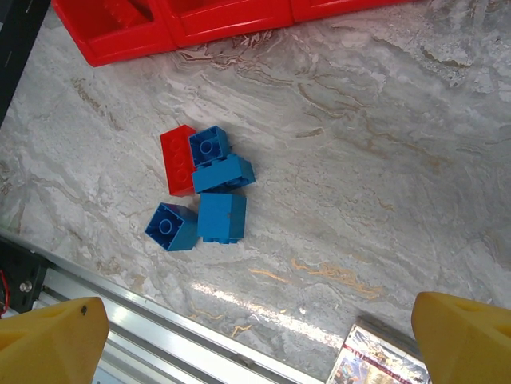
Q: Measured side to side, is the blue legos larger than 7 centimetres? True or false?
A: False.
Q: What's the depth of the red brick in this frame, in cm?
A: 30.2 centimetres.
